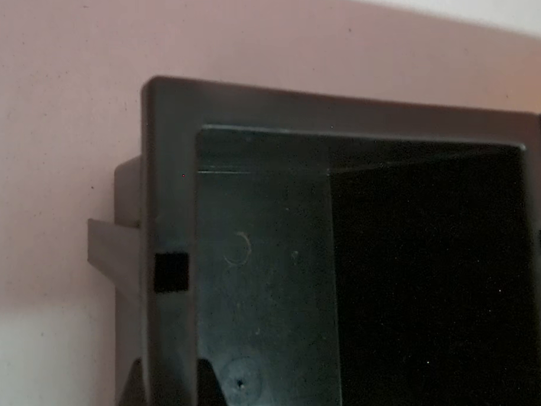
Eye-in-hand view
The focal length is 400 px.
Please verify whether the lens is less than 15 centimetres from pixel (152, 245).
Yes
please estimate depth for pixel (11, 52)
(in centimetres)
Approximately 11.8 centimetres
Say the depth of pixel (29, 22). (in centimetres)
Approximately 12.1 centimetres
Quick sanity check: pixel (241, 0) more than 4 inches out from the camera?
Yes
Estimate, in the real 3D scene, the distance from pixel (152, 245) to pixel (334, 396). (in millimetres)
Approximately 143 millimetres
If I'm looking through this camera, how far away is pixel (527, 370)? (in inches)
Approximately 5.8 inches
